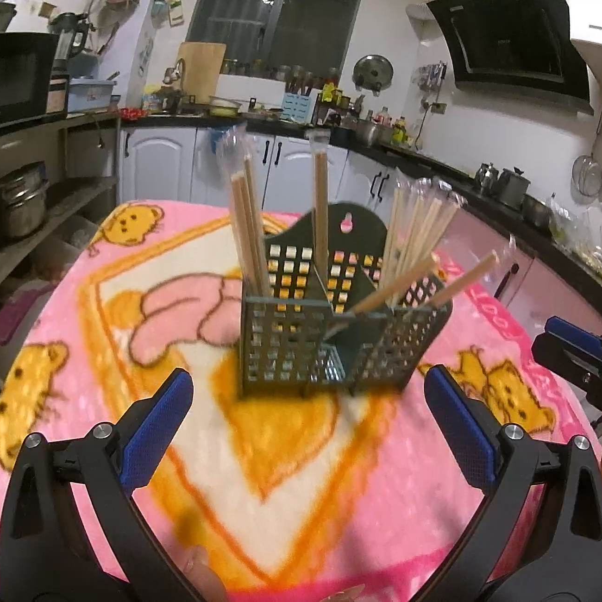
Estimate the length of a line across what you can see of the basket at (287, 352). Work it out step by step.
Actual size ≈ 17.5 cm
Edges: (345, 388), (346, 202)
Size in pixels = √((346 − 345)² + (388 − 202)²) = 186 px
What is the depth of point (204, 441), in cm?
20.0
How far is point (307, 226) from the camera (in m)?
0.24
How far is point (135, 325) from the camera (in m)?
0.28
